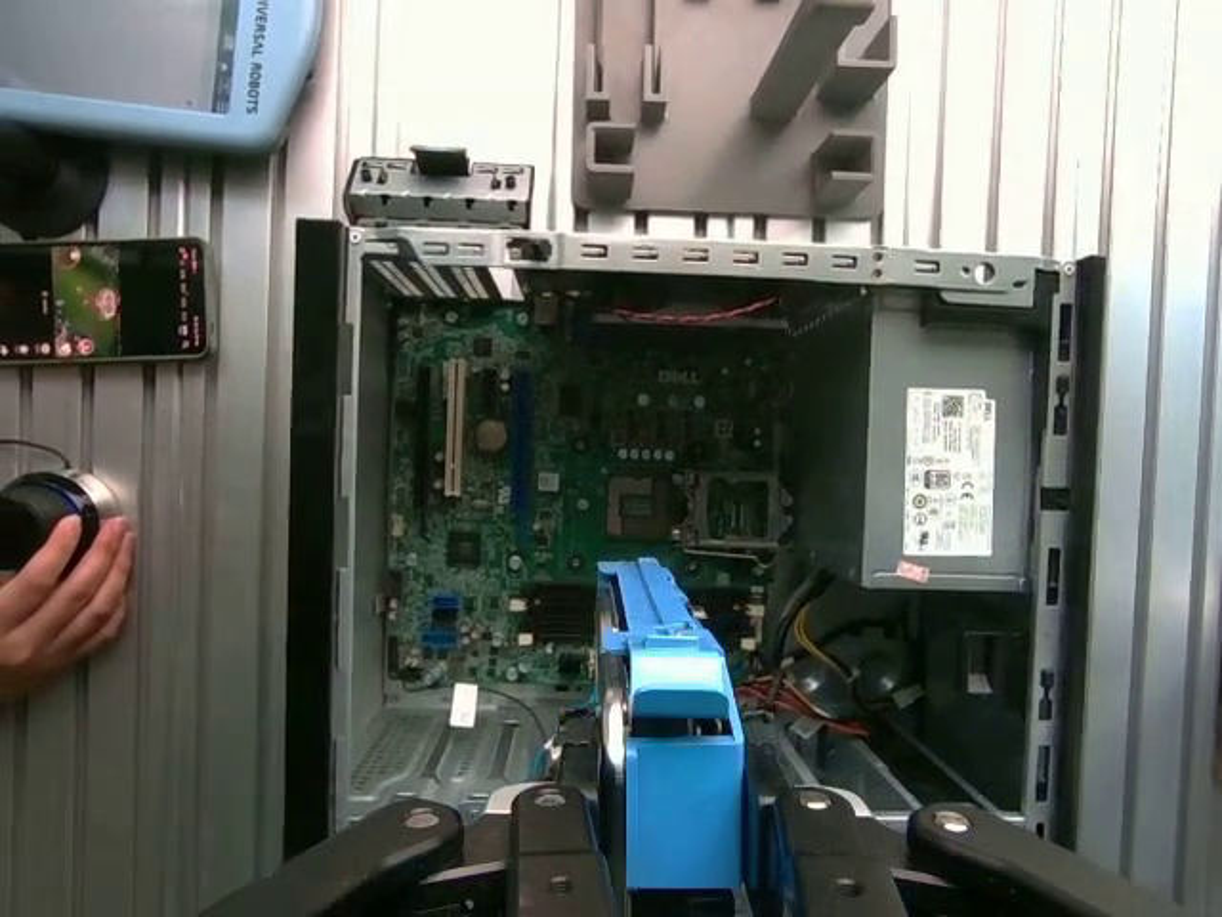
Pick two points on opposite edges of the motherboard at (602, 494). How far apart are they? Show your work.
True size ≈ 24.7 cm
Opposite edges: (392, 492), (785, 497)
Size in the image = √((785 - 392)² + (497 - 492)²) = 393 px
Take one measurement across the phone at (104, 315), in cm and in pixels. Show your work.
True size ≈ 7.5 cm
Opposite edges: (103, 242), (106, 360)
Size in the image = √((106 - 103)² + (360 - 242)²) = 118 px
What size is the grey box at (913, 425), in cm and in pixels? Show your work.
True size ≈ 13.5 cm
Opposite edges: (909, 586), (918, 294)
Size in the image = √((918 - 909)² + (586 - 294)²) = 292 px
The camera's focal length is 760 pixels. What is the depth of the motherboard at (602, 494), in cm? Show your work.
Distance from the camera = focal length · true size / size in the image = 760 · 24.7 / 393 = 47.8 cm
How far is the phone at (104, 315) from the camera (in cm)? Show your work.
Distance from the camera = focal length · true size / size in the image = 760 · 7.5 / 118 = 48.3 cm
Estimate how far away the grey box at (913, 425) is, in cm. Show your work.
Distance from the camera = focal length · true size / size in the image = 760 · 13.5 / 292 = 35.1 cm
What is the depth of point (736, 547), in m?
0.476
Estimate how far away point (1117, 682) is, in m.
0.521
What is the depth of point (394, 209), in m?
0.365
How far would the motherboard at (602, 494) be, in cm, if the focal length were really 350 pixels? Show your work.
Distance from the camera = focal length · true size / size in the image = 350 · 24.7 / 393 = 22.0 cm
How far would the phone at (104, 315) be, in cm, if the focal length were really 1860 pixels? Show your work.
Distance from the camera = focal length · true size / size in the image = 1860 · 7.5 / 118 = 118.2 cm
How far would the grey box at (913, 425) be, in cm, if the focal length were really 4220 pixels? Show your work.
Distance from the camera = focal length · true size / size in the image = 4220 · 13.5 / 292 = 195.1 cm
